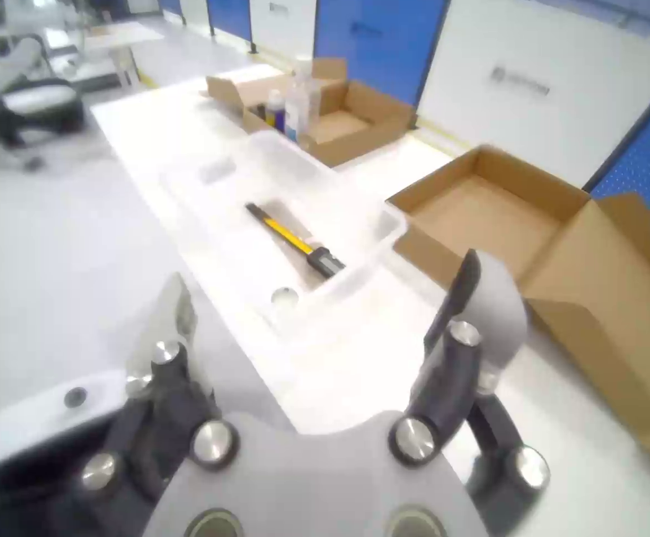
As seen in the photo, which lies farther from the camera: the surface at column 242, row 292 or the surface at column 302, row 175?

surface at column 302, row 175

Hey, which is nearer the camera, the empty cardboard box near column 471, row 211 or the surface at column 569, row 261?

surface at column 569, row 261

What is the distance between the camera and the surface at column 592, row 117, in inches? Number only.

61.1

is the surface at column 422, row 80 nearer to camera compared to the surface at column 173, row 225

no

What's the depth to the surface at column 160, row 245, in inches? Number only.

55.5

